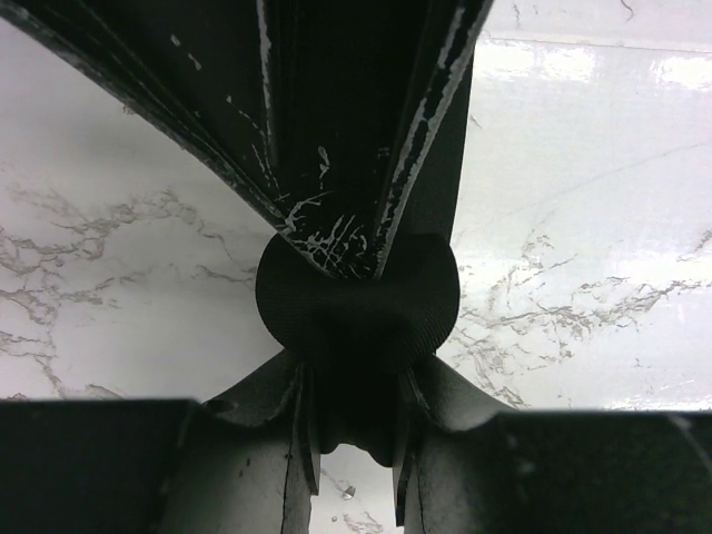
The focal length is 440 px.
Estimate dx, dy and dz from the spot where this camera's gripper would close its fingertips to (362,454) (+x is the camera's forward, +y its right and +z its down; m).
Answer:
(0.026, 0.001, 0.056)

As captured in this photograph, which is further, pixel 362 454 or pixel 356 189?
pixel 362 454

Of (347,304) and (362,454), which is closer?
(347,304)

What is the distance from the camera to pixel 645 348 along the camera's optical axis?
0.18 metres

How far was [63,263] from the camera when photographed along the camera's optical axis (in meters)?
0.15

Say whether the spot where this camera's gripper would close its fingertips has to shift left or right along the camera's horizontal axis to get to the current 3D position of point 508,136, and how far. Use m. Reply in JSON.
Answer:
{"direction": "right", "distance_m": 0.052}

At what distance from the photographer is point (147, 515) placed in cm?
3.0

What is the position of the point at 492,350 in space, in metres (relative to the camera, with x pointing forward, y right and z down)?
(0.170, 0.051, 0.032)

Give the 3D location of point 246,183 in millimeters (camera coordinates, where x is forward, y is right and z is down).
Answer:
(78, -21, -15)

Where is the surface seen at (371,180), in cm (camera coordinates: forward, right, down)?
(7.7, 0.1, -1.6)

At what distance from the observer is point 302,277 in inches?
3.99

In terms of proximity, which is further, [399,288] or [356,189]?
[399,288]

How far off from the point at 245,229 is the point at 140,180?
0.121 feet

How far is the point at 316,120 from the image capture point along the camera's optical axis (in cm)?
6.9

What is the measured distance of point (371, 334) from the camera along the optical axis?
102 mm

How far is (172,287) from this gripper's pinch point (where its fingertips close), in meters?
0.07

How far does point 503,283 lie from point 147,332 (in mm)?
131

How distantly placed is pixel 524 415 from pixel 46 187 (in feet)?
0.53

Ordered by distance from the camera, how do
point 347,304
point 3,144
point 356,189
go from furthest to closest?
point 3,144 → point 347,304 → point 356,189

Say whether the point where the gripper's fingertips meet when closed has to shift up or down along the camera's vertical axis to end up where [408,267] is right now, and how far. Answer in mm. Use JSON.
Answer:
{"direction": "up", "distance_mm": 19}

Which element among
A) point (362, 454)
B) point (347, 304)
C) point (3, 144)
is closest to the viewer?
point (347, 304)

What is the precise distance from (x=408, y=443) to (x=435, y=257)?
4.7 centimetres

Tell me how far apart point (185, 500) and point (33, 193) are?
5.78 inches

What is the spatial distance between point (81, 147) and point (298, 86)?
0.360ft

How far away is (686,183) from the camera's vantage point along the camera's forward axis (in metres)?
0.16

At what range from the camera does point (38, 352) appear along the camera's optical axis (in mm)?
153

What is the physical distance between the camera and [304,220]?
0.08m
